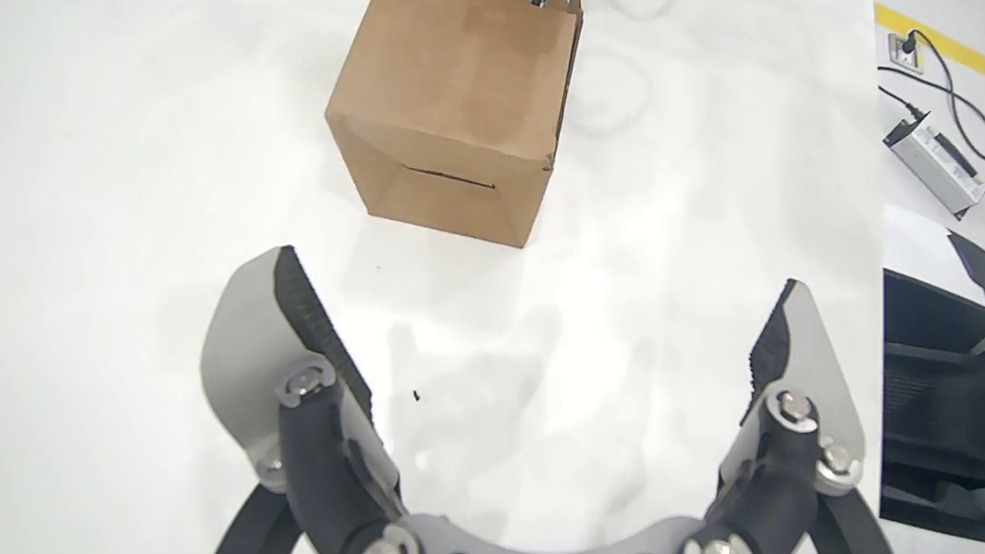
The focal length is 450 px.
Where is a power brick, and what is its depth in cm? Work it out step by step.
Location: (935, 167)
Opposite edges: (900, 122), (976, 202)
Apparent span = √((976 − 900)² + (202 − 122)²) = 110 px
Actual span ≈ 29.1 cm
Depth = focal length × actual span / apparent span = 450 × 29.1 / 110 = 119.0 cm
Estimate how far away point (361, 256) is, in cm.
21.1
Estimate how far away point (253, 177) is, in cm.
21.2
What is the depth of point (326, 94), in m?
0.23
